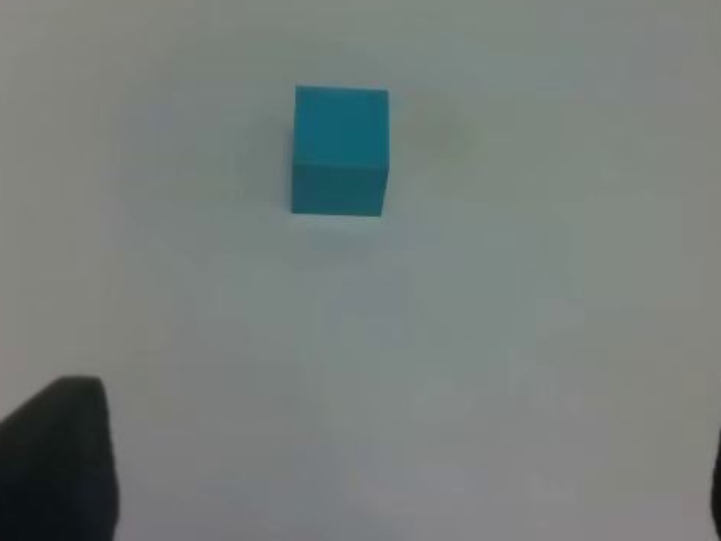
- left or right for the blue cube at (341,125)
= left
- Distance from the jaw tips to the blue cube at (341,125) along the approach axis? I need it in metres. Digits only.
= 0.249
